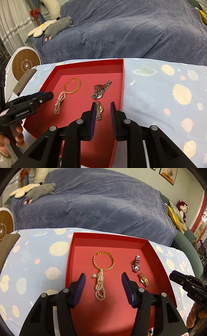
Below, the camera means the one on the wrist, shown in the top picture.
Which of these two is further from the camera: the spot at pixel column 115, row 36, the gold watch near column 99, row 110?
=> spot at pixel column 115, row 36
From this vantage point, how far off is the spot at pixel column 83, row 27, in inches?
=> 31.7
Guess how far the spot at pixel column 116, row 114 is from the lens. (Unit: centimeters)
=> 9.4
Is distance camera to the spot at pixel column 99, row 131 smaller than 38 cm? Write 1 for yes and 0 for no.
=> 1
